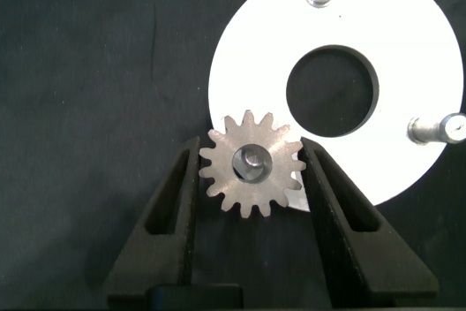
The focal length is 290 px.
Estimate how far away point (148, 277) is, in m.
0.065
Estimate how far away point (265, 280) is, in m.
0.178
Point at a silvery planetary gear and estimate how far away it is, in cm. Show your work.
Position in the image: (251, 165)
Edges: (252, 115), (252, 206)
Apparent span = 206 - 115 = 91 px
Real span ~ 3.4 cm
Distance = focal length * real span / apparent span = 290 * 3.4 / 91 = 10.8 cm
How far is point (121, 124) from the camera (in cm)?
17.7
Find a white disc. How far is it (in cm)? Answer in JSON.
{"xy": [414, 53], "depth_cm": 15.5}
